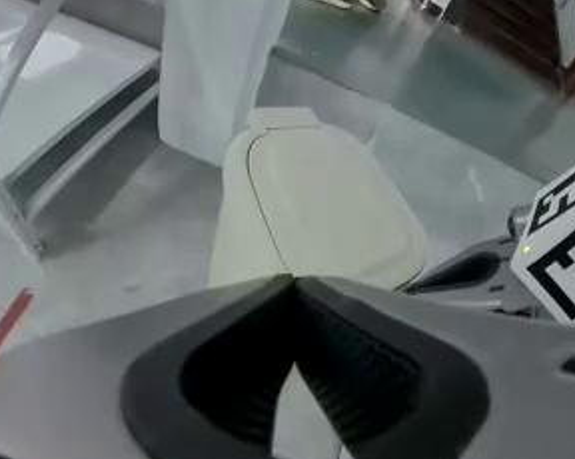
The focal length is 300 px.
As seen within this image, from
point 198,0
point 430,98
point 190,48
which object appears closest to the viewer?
point 198,0

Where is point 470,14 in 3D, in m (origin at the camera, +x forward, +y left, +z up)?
(1.772, -1.526, 1.636)

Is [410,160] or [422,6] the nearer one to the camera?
[410,160]

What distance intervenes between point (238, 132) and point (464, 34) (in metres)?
2.112

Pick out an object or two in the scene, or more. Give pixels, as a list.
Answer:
- bin (306, 196)

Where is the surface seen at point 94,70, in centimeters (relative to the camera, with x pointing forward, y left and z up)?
(62.7, 51.3, 37.9)

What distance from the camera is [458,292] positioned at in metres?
0.235

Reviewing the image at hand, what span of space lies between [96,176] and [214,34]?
18.65 inches

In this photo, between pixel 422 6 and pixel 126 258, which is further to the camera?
pixel 422 6

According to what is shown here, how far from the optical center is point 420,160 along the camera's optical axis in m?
0.848

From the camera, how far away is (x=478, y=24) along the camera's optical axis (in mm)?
1787

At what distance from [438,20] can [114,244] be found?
2.430 metres

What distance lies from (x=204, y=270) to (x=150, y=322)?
626 mm

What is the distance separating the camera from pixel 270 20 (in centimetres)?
51.1

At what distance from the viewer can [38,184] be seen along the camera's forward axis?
1.798 ft

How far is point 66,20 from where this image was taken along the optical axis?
0.681 meters

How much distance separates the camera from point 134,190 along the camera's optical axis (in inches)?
28.45

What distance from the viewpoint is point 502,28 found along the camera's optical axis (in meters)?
1.805
